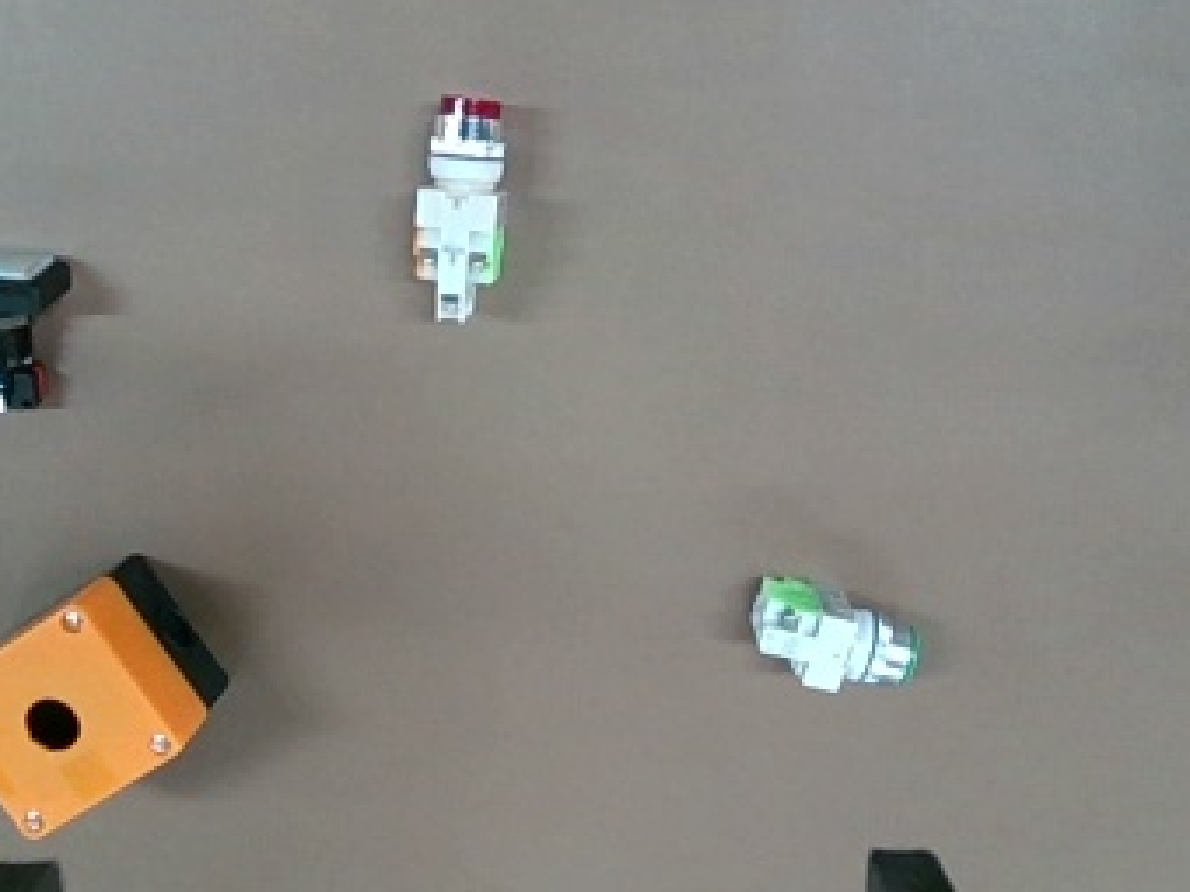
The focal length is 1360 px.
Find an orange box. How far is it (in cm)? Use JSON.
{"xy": [96, 694], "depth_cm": 51.6}
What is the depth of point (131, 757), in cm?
51.9
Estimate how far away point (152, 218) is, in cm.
54.4
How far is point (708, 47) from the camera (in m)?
0.517
